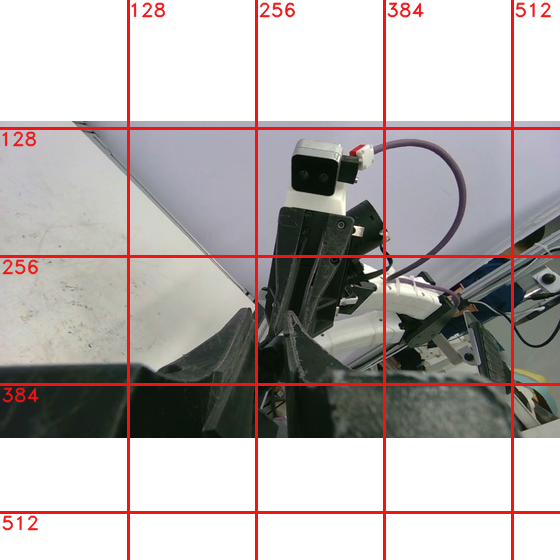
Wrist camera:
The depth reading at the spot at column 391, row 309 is 46.8 cm.
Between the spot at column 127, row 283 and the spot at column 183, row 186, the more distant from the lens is the spot at column 183, row 186.
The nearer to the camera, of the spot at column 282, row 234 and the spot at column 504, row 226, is the spot at column 282, row 234.
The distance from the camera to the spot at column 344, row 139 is 67.4 cm.
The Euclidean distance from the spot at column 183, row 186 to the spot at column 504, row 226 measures 83.0 cm.
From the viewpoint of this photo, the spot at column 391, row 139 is 65.7 cm away.
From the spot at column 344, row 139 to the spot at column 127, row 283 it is 57.2 cm.
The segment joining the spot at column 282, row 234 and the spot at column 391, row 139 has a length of 56.8 cm.
